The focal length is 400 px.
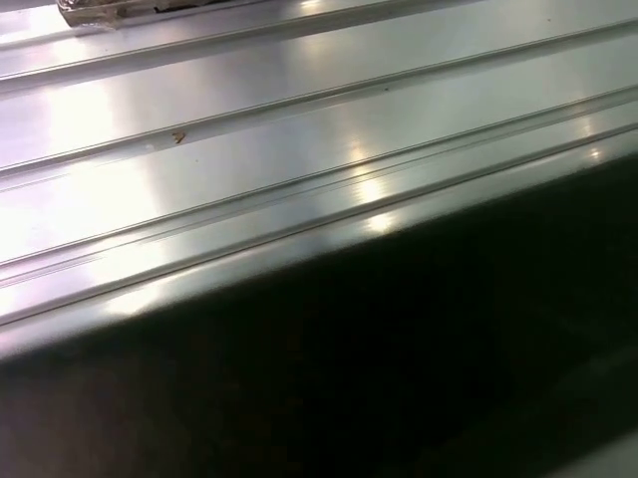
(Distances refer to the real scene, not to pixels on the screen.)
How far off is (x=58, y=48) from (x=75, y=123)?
36mm

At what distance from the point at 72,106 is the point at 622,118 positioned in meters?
0.300

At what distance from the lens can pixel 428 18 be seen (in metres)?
0.219

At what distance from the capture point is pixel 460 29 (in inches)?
8.71

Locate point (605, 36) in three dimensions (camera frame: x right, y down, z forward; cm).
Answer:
(17.4, -12.6, 23.7)

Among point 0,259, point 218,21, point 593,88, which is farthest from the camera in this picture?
point 593,88

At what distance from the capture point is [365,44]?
0.694ft

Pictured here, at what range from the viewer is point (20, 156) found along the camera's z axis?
0.177 metres

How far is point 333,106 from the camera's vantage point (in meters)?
0.206

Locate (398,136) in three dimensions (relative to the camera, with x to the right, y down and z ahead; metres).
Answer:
(0.042, -0.057, 0.209)

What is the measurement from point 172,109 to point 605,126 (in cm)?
24.3

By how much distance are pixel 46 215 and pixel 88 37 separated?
0.087 metres

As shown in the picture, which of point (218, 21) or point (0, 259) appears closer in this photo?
point (0, 259)

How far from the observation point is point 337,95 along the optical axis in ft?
0.678

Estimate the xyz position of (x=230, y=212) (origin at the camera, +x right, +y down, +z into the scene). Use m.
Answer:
(-0.043, -0.015, 0.192)

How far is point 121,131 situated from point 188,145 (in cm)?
3.2

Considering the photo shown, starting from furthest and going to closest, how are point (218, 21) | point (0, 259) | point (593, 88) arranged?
1. point (593, 88)
2. point (218, 21)
3. point (0, 259)

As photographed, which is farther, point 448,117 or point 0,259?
point 448,117

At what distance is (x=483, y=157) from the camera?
214 mm

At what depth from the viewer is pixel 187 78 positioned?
19.4 cm

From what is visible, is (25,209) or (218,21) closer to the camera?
(25,209)

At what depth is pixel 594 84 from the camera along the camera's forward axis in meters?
0.232
